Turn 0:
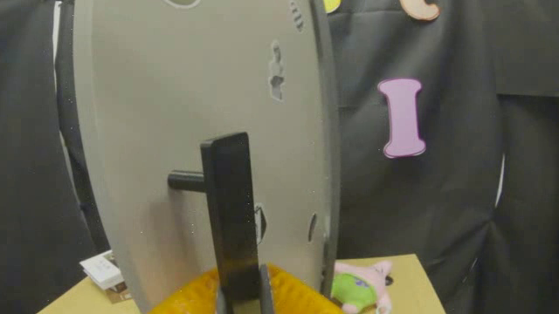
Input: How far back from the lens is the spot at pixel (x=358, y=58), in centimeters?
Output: about 92.3 cm
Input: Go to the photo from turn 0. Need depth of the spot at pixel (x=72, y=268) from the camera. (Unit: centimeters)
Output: about 94.8 cm
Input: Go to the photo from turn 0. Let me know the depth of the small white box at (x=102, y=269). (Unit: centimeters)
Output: about 66.1 cm
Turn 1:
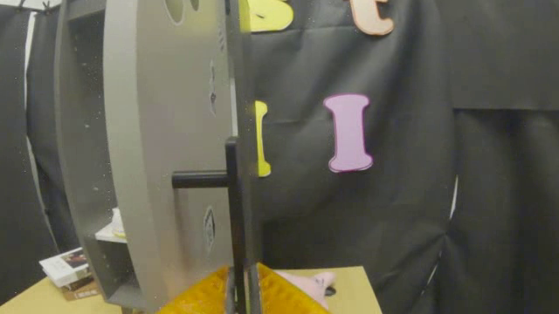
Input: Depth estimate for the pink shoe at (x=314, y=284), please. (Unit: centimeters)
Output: about 73.0 cm
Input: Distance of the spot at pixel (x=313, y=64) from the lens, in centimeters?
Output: about 97.2 cm
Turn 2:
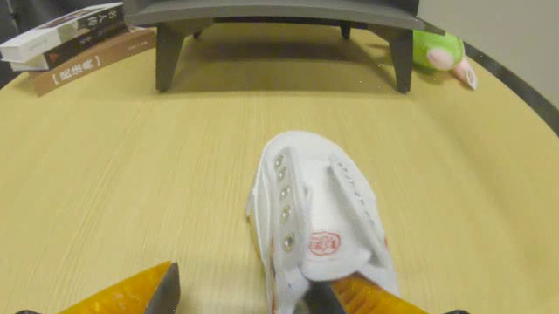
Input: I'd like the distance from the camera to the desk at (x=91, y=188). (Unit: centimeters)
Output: about 21.4 cm
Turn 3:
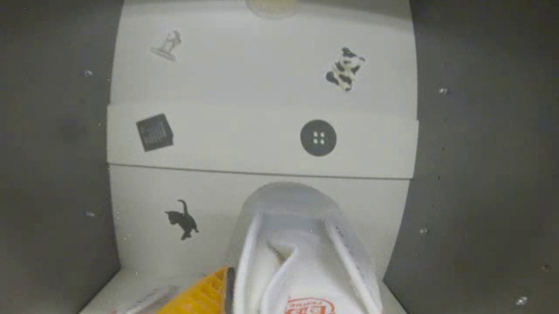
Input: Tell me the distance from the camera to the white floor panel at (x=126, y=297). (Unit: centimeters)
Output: about 24.3 cm
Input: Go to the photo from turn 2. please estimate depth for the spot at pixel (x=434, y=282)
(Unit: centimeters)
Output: about 16.8 cm
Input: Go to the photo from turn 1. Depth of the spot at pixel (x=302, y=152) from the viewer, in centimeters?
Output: about 102.0 cm
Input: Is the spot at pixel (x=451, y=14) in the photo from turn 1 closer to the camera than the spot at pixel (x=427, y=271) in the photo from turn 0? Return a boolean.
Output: true
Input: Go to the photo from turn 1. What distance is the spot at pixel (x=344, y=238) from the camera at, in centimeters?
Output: about 107.3 cm
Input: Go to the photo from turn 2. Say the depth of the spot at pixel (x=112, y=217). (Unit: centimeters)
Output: about 19.4 cm
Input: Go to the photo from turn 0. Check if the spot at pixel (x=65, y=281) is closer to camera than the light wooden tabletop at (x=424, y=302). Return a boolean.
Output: false
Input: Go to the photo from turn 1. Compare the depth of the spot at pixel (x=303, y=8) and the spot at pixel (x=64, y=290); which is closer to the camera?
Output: the spot at pixel (x=64, y=290)
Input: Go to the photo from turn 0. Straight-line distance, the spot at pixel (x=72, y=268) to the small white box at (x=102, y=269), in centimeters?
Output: about 53.8 cm
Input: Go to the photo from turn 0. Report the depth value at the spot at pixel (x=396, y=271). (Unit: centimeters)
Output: about 82.1 cm
